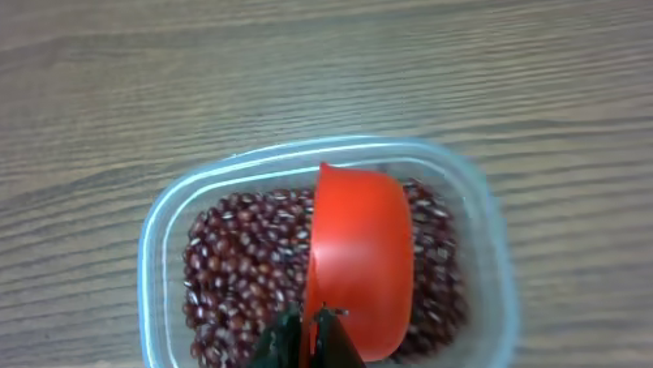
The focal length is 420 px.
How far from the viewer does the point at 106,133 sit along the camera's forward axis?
27.6 cm

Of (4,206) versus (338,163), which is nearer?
(338,163)

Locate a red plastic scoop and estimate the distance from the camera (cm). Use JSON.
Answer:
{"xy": [359, 260], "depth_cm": 11.8}

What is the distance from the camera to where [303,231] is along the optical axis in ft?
0.717

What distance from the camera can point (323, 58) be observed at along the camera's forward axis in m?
0.272

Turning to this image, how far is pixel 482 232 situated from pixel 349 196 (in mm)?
81

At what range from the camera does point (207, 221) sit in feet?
0.684

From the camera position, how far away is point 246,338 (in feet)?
0.675

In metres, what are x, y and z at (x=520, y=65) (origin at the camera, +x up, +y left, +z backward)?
(0.073, -0.119, -0.261)

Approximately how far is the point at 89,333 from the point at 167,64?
0.177 metres

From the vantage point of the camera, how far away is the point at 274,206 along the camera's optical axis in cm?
21.6

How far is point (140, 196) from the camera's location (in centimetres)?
26.6

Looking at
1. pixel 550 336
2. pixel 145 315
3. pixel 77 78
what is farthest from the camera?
pixel 77 78

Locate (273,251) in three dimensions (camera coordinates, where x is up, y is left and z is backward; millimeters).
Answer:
(-34, 27, -214)

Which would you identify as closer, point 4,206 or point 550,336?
point 550,336

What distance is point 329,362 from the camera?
6.9cm

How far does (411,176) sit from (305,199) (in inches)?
2.13

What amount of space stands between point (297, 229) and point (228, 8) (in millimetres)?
165
